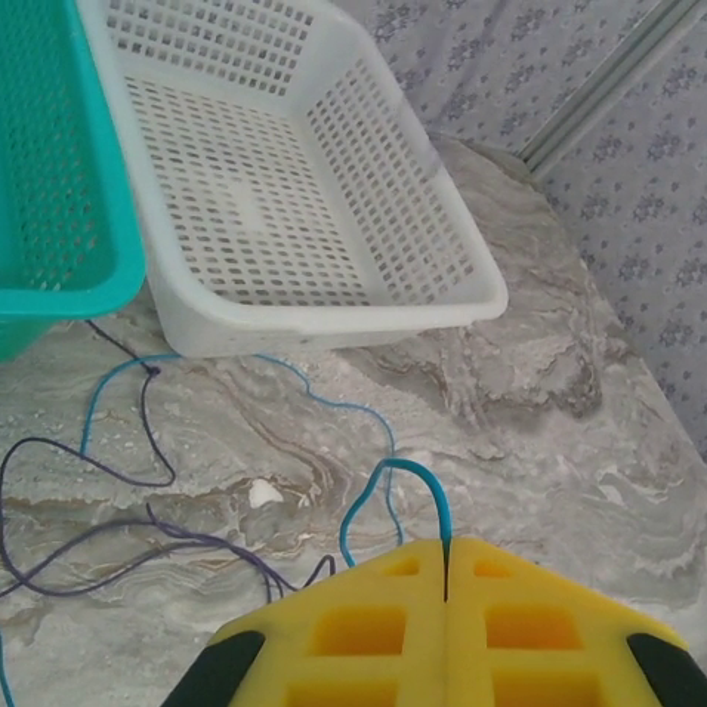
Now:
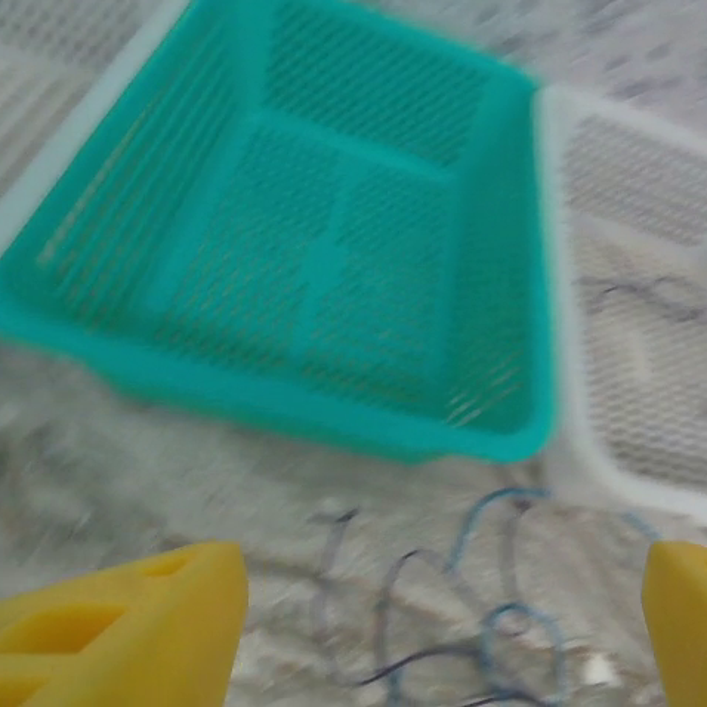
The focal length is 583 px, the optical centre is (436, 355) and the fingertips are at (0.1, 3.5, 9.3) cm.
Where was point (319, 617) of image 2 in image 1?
out of view
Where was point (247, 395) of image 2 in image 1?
out of view
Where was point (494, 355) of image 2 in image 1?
[67, 215]
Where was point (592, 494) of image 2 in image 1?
[215, 339]
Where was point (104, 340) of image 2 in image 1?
out of view
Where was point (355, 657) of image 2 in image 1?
out of view
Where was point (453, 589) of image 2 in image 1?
[90, 472]
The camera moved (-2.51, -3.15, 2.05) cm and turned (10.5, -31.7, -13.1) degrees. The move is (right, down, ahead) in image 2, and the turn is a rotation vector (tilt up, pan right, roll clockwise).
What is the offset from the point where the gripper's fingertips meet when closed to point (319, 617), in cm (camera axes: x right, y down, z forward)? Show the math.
In image 1: out of view, so can't triangulate
Estimated depth ~ 29.6 cm
Right of the camera = (x - centre x) * depth / focal length = (319 - 436) * 29.6 / 583 = -5.9 cm
Down from the camera = (y - centre y) * depth / focal length = (617 - 355) * 29.6 / 583 = 13.3 cm
From the fingertips = (right, down, depth) - fingertips = (-5.9, 13.3, 29.6) - (0.1, 3.5, 9.3) = (-6.0, 9.8, 20.3) cm
Between the fingers? no
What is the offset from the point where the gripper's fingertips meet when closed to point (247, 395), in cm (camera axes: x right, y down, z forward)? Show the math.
In image 1: out of view, so can't triangulate
Estimated depth ~ 23.7 cm
Right of the camera = (x - centre x) * depth / focal length = (247 - 436) * 23.7 / 583 = -7.7 cm
Down from the camera = (y - centre y) * depth / focal length = (395 - 355) * 23.7 / 583 = 1.6 cm
From the fingertips = (right, down, depth) - fingertips = (-7.7, 1.6, 23.7) - (0.1, 3.5, 9.3) = (-7.8, -1.9, 14.4) cm
Between the fingers? no
